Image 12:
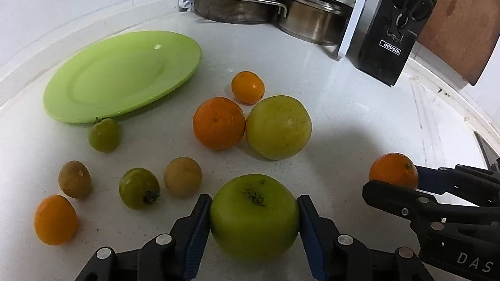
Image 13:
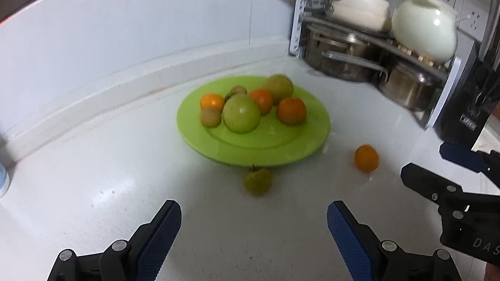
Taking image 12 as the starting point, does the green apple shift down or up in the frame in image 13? Up
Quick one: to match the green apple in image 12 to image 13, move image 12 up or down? Up
